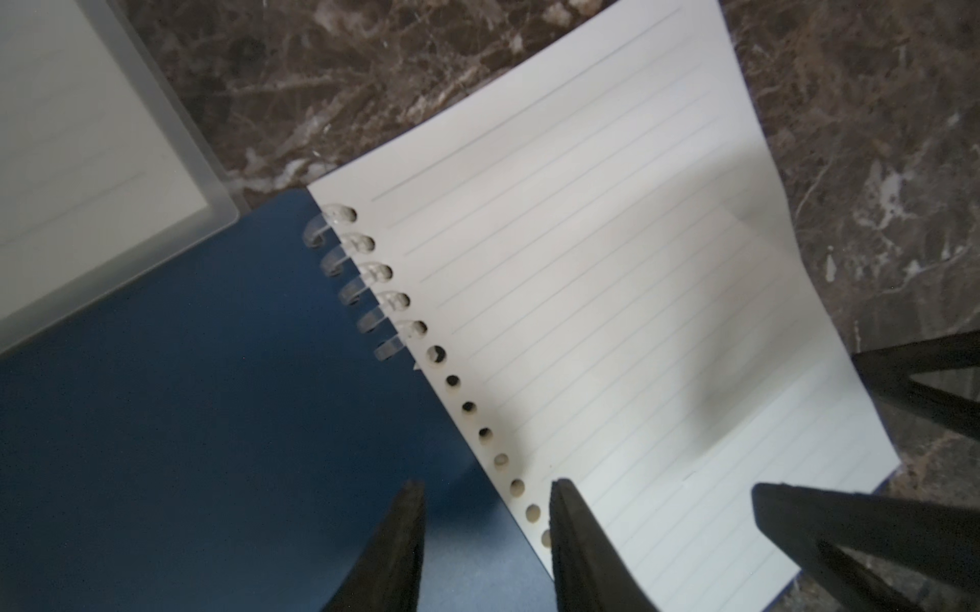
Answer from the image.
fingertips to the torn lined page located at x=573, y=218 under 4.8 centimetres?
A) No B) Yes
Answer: A
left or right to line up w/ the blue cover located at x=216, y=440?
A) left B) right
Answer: A
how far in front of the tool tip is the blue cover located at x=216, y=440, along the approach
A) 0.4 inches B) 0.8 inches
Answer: A
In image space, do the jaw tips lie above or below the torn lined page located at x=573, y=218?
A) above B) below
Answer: B
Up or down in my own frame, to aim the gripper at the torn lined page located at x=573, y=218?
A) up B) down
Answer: A
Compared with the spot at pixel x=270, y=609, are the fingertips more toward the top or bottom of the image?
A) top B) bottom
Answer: A
